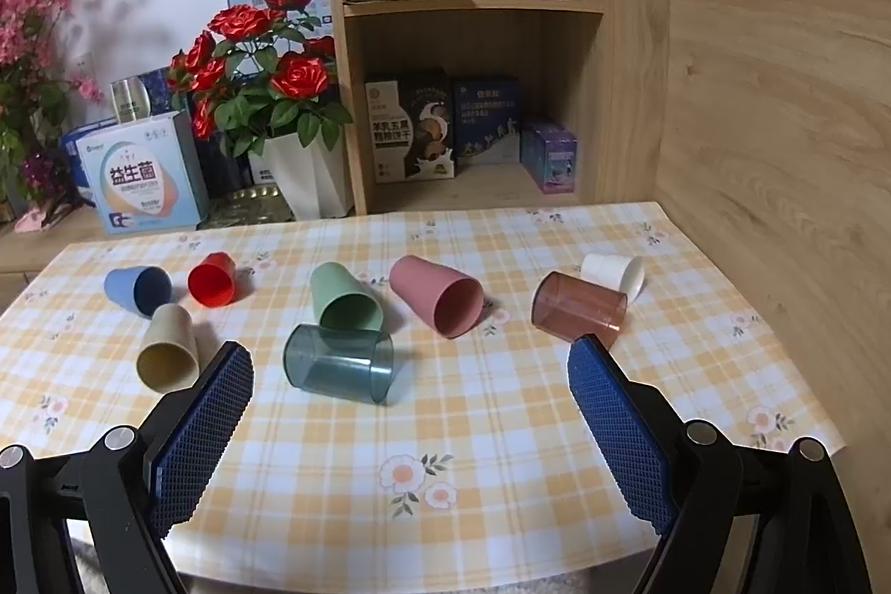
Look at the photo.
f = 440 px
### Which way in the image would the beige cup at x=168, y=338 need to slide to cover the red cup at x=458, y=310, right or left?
Right.

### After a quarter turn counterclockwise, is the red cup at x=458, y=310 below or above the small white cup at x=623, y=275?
Below.

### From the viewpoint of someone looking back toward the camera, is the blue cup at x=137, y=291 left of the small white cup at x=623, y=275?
No.

